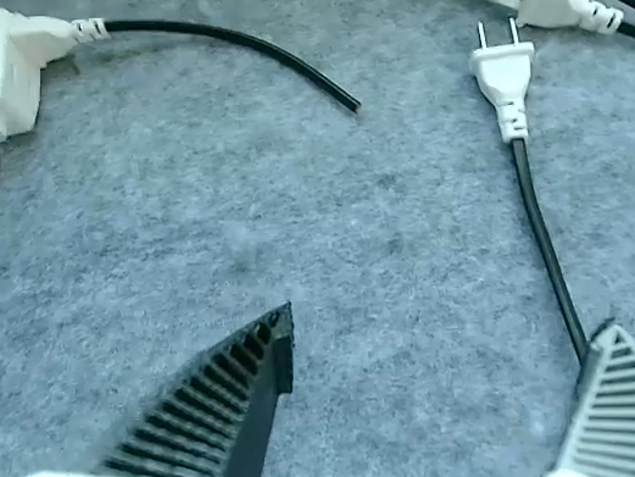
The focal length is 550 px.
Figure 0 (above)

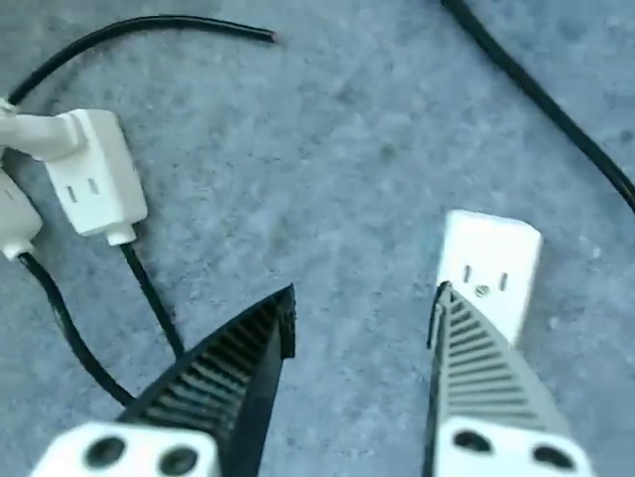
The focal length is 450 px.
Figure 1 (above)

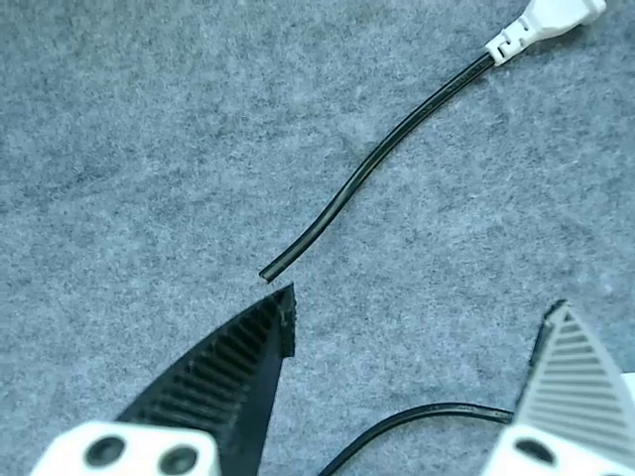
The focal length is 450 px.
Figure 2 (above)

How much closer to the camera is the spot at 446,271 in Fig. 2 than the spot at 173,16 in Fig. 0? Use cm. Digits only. 7.2
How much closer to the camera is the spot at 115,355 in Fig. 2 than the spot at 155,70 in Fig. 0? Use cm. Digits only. 3.3
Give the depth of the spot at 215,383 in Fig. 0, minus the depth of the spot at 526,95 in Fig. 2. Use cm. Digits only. -7.3
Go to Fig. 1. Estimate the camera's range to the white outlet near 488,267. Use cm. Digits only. 16.1
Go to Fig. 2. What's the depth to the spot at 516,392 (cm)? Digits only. 19.3
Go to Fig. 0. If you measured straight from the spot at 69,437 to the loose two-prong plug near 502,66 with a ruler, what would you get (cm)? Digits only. 21.0
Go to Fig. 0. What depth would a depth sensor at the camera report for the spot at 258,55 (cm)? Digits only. 24.5
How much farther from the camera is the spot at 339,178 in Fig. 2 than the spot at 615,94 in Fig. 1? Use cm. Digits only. 3.9
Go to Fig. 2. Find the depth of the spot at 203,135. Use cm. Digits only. 19.5
